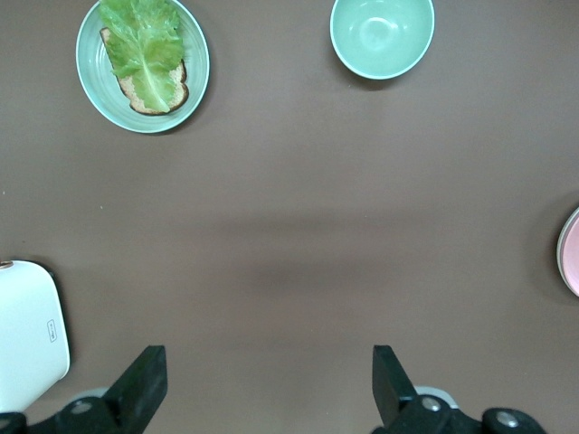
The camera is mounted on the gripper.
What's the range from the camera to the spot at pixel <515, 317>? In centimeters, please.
57.8
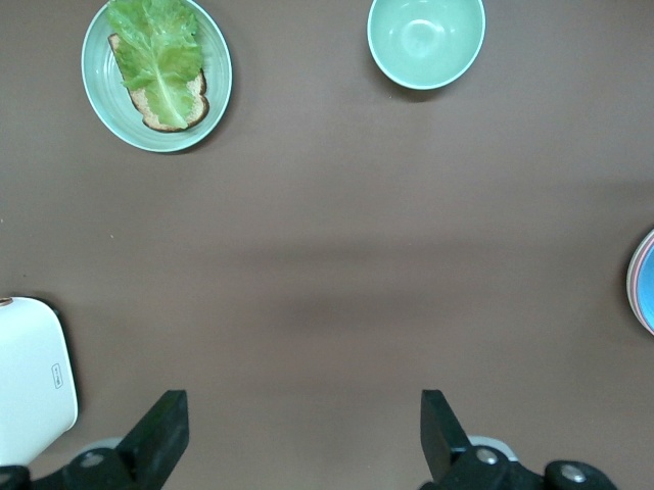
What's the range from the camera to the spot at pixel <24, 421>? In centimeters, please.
52.8
